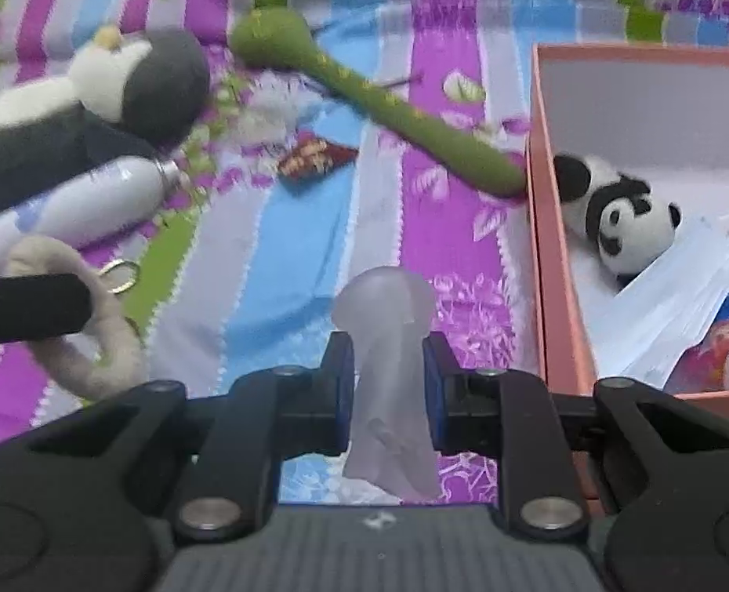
estimated depth of the panda @ (625, 216) - 35.0 cm
closer to viewer the box @ (562, 287) vs point (98, 69) - the box @ (562, 287)
depth of point (238, 266) - 44.9 cm
